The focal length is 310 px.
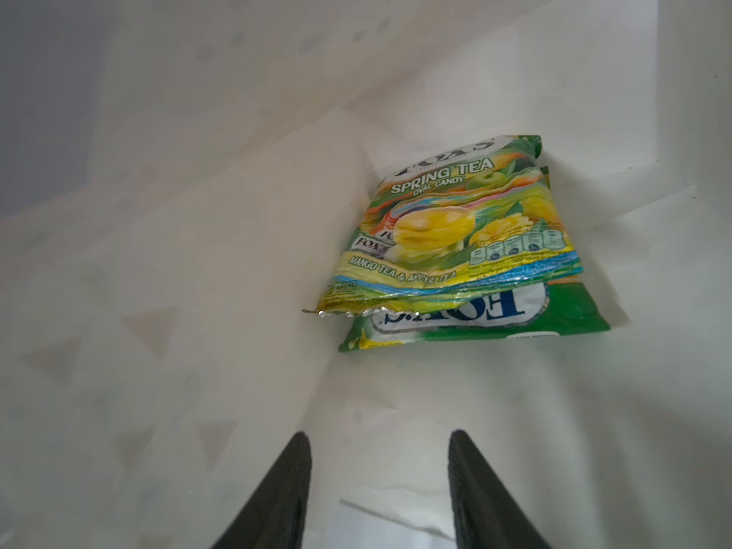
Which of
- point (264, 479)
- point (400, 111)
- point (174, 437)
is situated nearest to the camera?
point (264, 479)

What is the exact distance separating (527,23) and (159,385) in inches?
10.37

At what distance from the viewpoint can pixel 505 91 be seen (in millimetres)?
216

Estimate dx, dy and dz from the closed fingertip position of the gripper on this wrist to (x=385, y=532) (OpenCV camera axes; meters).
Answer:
(0.005, 0.050, 0.033)

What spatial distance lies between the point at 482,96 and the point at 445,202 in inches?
3.61

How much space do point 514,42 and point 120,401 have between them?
26.8cm

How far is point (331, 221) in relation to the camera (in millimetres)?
210

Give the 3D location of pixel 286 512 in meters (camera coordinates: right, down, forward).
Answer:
(-0.018, 0.051, 0.072)

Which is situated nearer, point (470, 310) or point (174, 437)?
point (174, 437)

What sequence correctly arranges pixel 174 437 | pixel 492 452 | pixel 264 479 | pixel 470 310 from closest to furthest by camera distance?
1. pixel 264 479
2. pixel 174 437
3. pixel 492 452
4. pixel 470 310

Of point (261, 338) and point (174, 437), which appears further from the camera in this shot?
point (261, 338)

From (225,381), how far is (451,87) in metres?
0.231

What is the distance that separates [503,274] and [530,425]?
0.208 feet

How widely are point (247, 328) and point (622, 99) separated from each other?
10.66 inches

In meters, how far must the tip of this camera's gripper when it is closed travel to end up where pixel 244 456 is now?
0.066

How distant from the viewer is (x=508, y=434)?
134mm

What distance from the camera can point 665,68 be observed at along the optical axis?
0.574ft

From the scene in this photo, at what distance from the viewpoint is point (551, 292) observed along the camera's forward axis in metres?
0.146

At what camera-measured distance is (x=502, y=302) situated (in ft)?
0.509

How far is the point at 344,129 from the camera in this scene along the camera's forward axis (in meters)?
0.244

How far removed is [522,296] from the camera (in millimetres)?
152

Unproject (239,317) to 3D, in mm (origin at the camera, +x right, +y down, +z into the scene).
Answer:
(-56, 18, 139)

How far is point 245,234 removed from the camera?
0.151 metres

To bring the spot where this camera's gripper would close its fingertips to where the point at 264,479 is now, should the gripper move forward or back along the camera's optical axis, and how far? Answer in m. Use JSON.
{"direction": "back", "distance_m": 0.020}

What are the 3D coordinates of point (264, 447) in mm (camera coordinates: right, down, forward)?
(-44, 71, 138)

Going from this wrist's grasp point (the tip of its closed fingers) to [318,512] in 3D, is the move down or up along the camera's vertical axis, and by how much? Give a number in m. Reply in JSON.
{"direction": "down", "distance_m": 0.049}

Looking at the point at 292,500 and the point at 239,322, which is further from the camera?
the point at 239,322
